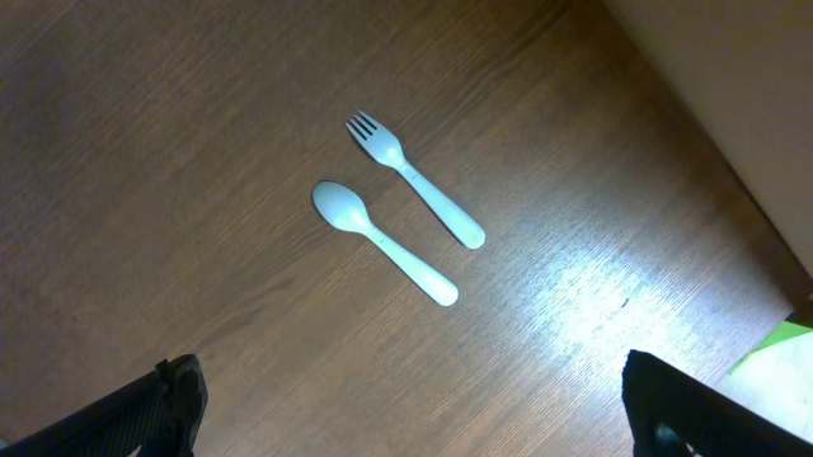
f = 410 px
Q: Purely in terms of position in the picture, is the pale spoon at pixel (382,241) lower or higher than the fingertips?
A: higher
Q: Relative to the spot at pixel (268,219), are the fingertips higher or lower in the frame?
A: lower
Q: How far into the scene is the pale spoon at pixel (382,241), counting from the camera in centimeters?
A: ~36.6 centimeters
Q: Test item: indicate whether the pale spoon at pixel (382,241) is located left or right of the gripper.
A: left
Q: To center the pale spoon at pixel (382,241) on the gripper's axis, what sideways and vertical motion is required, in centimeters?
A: 1.9 centimeters to the left; 9.3 centimeters down
